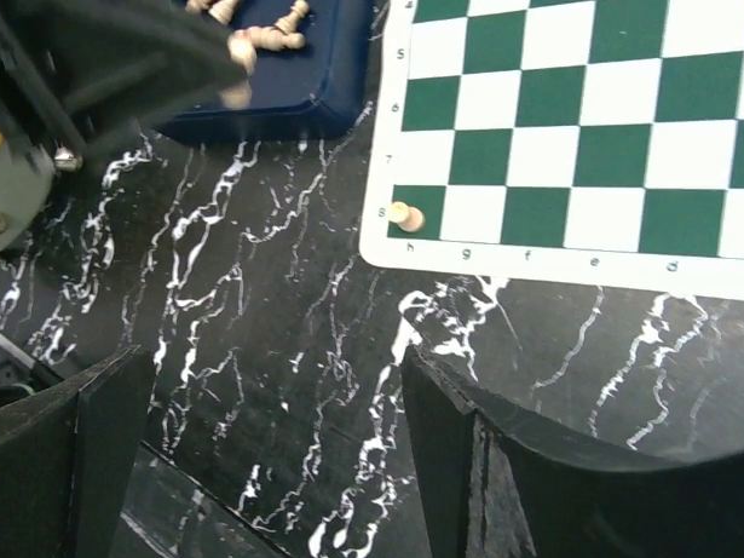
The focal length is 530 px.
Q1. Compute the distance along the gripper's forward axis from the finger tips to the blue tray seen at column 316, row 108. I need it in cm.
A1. ~23 cm

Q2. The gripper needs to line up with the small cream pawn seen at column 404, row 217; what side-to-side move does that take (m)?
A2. right by 0.07 m

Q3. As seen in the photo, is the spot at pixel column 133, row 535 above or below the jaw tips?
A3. below

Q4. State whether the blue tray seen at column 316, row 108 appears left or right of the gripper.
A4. right

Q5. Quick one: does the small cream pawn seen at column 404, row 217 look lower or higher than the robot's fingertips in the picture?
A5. higher

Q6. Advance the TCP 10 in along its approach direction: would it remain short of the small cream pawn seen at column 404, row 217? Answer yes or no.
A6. no

